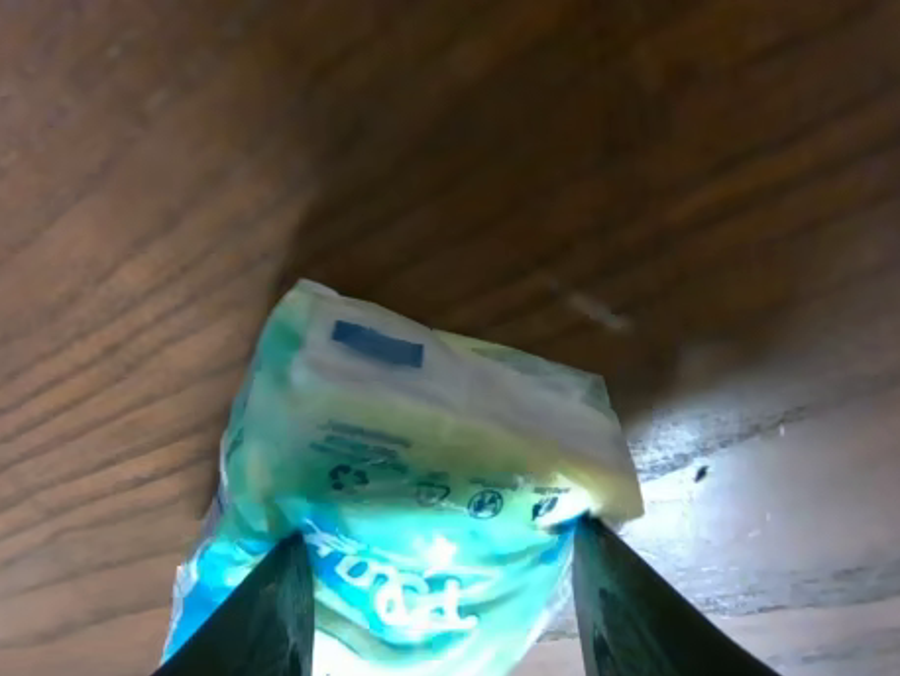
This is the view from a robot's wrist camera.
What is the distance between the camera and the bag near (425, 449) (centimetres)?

The camera depth at the bag near (425, 449) is 8.3 cm.

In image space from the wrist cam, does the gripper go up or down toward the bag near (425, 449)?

Aiming the end effector at the bag near (425, 449) requires, in the camera image, a move up.

